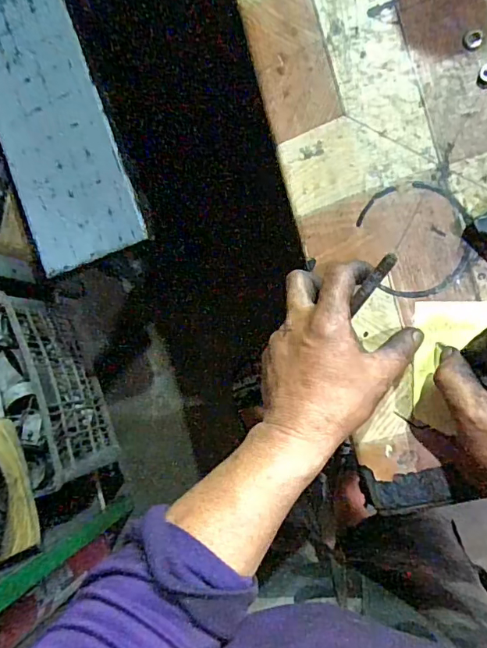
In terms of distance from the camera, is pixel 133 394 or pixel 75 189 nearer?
pixel 75 189

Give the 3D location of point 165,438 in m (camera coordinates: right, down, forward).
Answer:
(-0.225, 0.336, 1.360)

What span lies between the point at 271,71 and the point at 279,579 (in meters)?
0.484

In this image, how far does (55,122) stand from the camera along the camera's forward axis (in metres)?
0.863

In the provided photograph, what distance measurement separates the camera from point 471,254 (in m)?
0.369

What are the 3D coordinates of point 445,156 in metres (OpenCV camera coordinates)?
(0.162, -0.134, 0.377)

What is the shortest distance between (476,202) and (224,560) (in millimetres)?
323

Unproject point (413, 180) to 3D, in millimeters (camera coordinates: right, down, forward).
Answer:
(138, -116, 380)

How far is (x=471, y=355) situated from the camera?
0.328m

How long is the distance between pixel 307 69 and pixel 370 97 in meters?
0.060

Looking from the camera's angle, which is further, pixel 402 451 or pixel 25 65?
pixel 25 65

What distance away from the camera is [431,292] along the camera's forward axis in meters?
0.374

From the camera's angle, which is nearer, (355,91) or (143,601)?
(143,601)

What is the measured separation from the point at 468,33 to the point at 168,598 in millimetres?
463

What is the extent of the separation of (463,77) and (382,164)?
0.298 ft

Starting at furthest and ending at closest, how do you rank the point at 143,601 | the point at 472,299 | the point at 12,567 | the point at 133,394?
1. the point at 133,394
2. the point at 12,567
3. the point at 472,299
4. the point at 143,601

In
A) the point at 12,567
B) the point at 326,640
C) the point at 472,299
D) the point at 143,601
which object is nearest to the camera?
the point at 143,601

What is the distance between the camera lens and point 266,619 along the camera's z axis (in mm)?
333

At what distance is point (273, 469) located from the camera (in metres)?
0.304

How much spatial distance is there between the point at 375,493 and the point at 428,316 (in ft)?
0.499

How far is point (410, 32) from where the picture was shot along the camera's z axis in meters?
0.386

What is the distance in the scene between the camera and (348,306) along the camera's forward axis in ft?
1.104

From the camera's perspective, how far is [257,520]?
0.294 meters
